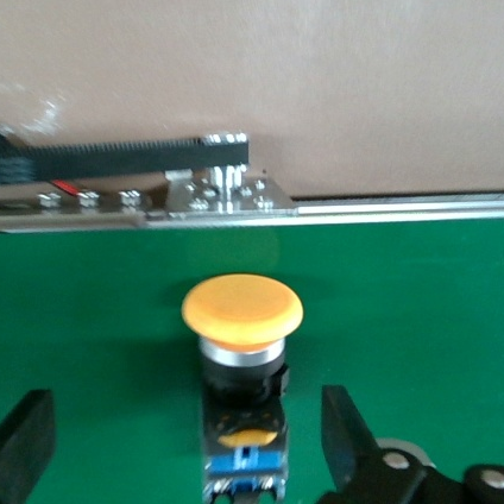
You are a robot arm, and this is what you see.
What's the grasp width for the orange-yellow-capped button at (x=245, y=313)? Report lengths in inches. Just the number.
1.1
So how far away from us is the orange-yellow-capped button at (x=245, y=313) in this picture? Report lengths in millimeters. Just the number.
160
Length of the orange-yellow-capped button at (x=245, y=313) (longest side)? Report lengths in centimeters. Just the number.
4.3
